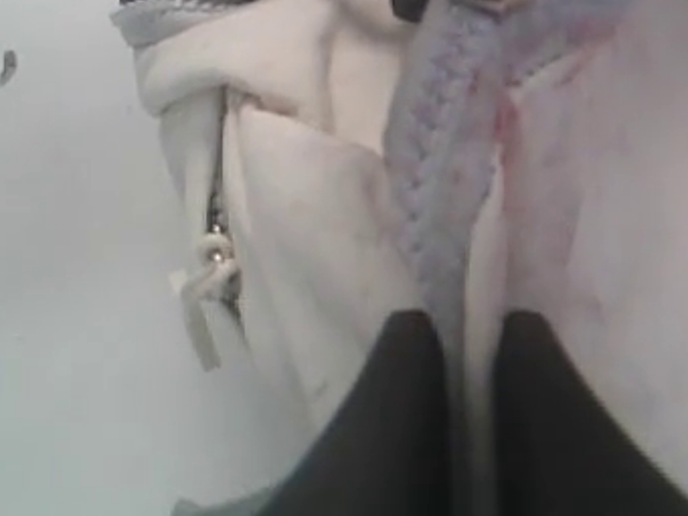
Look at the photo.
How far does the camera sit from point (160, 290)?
11.4 inches or so.
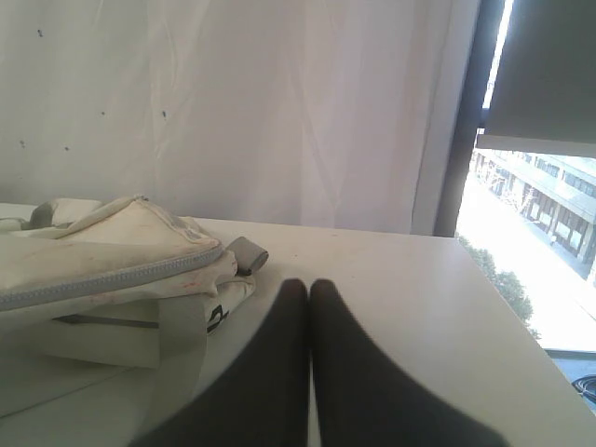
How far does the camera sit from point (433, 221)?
33.0 inches or so.
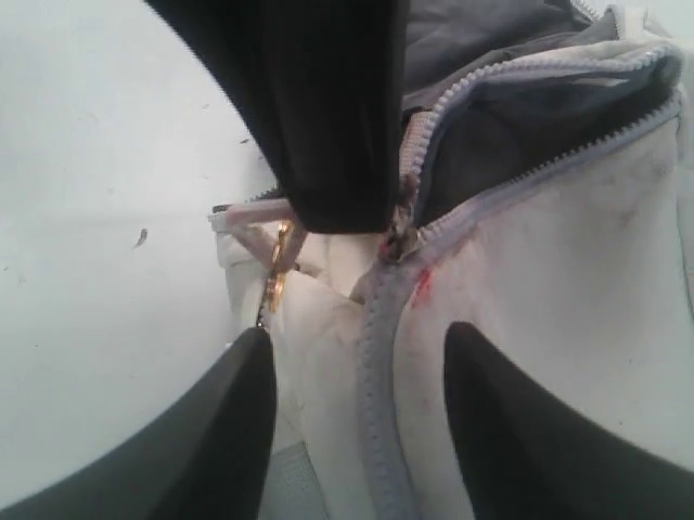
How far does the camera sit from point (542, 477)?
2.5 inches or so.
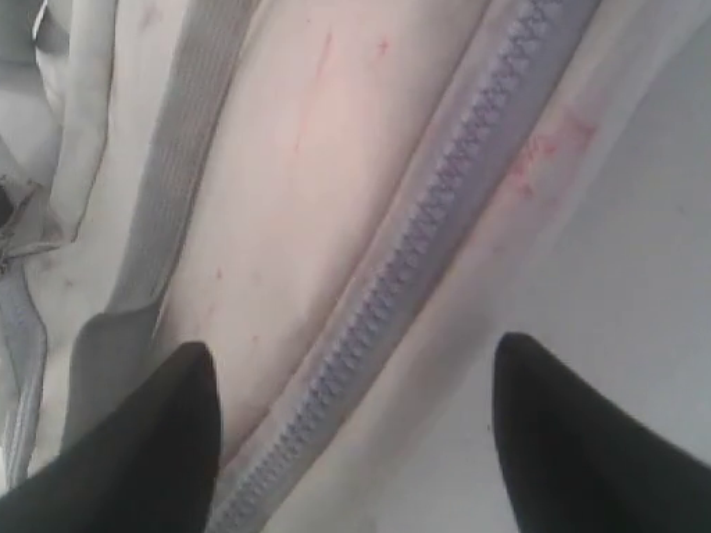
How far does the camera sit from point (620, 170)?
8.2 inches or so.
